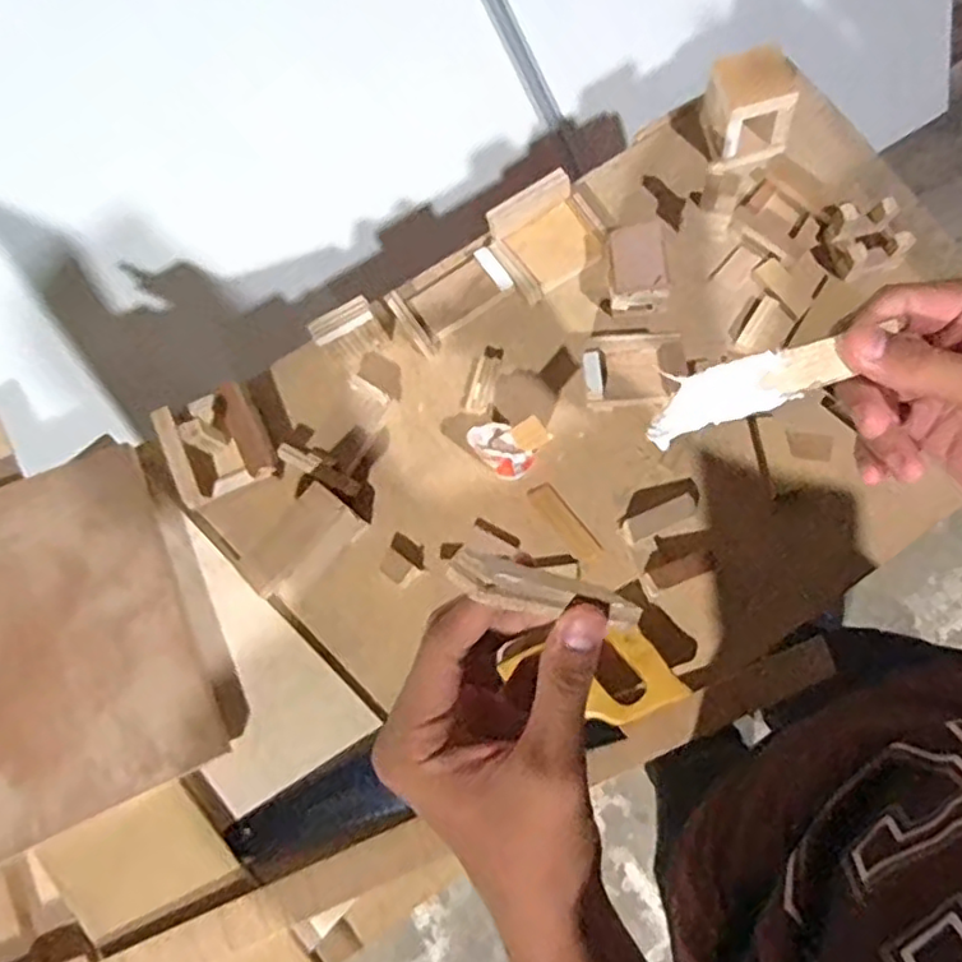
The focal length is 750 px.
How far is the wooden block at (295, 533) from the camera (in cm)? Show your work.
Edges: (255, 590), (343, 503)
Actual span ≈ 11.5 cm
Span in pixels = √((343 - 255)² + (590 - 503)²) = 124 px
Distance from the camera = focal length · actual span / span in pixels = 750 · 11.5 / 124 = 69.6 cm
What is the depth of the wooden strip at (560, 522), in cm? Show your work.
Edges: (535, 487), (595, 560)
Actual span ≈ 9.5 cm
Span in pixels = √((595 - 535)² + (560 - 487)²) = 94 px
Distance from the camera = focal length · actual span / span in pixels = 750 · 9.5 / 94 = 75.8 cm
